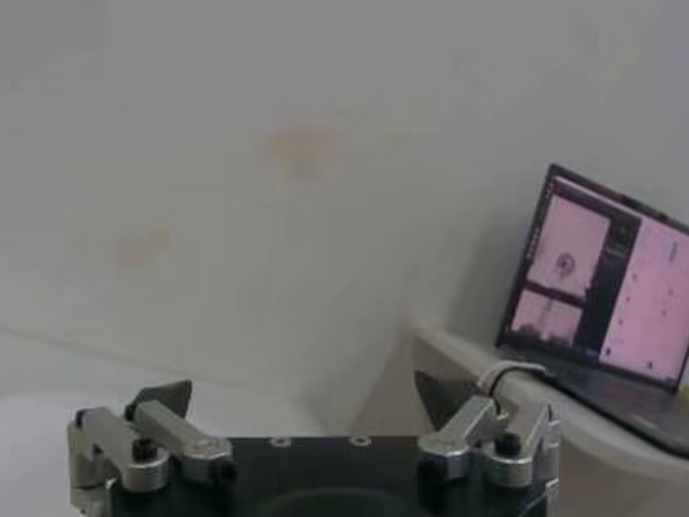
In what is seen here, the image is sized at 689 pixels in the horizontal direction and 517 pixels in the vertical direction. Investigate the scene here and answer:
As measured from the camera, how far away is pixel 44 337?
61.8 cm

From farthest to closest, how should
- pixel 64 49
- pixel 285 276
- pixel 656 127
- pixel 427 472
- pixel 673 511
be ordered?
1. pixel 656 127
2. pixel 673 511
3. pixel 285 276
4. pixel 64 49
5. pixel 427 472

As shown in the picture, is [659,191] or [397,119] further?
[659,191]

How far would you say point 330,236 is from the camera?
0.735 metres

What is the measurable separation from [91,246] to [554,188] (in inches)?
23.42

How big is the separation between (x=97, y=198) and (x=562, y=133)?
65.4cm

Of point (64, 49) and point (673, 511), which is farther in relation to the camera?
point (673, 511)

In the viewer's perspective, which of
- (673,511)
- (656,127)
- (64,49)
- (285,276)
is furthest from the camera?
(656,127)

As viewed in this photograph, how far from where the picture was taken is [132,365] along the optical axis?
2.118 ft

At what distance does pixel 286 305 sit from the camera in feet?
2.388

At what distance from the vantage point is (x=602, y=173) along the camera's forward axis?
2.878ft

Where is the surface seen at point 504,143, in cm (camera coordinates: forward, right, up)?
(80.8, 22.2, 16.3)

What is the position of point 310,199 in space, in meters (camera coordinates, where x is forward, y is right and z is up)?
(0.718, -0.047, 0.076)

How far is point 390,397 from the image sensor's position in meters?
0.805

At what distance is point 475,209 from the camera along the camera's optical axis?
809mm

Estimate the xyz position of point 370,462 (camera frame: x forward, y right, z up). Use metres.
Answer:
(0.159, 0.007, -0.058)

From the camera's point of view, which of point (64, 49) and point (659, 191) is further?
point (659, 191)

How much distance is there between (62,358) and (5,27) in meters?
0.375

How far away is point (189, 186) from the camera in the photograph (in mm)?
660

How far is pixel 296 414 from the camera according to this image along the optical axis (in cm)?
71.2

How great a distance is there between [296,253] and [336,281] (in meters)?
0.070

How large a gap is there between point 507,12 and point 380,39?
192mm

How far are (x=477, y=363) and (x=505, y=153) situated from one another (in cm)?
32.6
